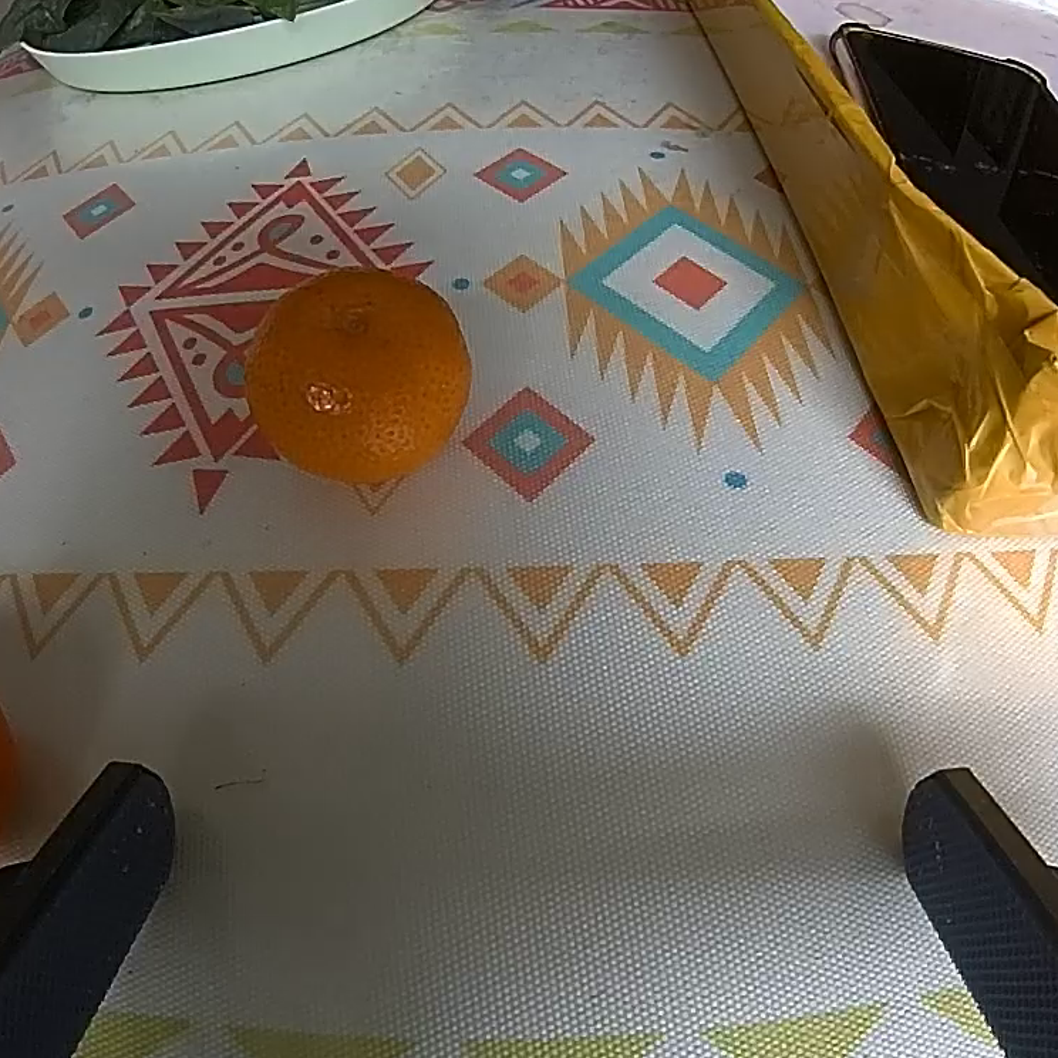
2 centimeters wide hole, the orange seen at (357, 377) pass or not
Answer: Nope.
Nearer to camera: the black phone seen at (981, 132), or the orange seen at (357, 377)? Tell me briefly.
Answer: The nearer one is the orange.
